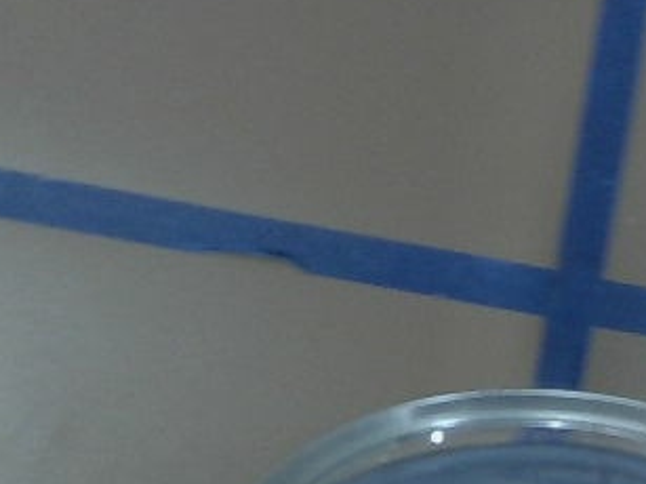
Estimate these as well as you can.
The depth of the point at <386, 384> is 206 mm.
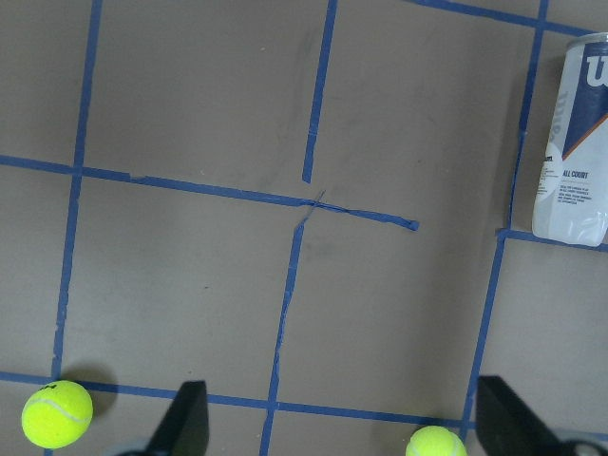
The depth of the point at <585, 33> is 502 mm.
